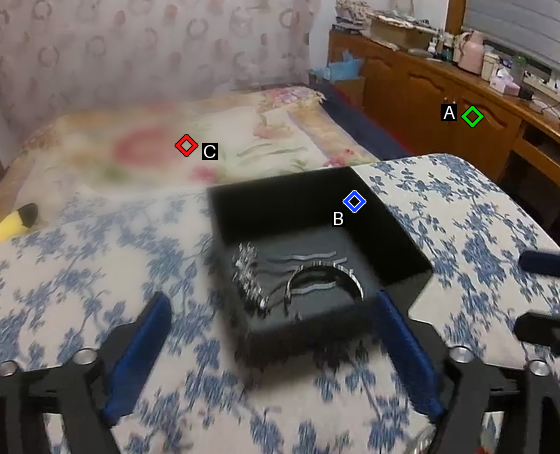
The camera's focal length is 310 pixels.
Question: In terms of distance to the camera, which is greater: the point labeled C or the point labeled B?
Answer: point labeled C

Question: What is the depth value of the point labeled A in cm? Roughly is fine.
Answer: 114

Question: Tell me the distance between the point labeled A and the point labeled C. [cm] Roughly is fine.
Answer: 125

